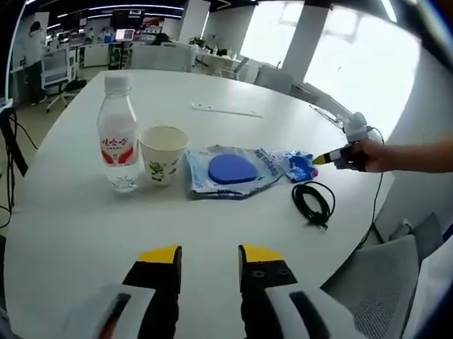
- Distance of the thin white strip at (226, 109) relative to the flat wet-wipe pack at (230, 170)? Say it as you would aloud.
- thirty-six centimetres
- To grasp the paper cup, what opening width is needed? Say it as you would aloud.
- six centimetres
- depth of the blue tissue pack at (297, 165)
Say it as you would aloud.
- forty-one centimetres
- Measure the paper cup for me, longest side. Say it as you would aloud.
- ten centimetres
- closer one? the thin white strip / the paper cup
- the paper cup
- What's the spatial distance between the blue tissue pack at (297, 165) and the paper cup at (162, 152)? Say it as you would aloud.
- thirty-five centimetres
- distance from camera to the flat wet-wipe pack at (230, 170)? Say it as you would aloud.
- thirty-three centimetres
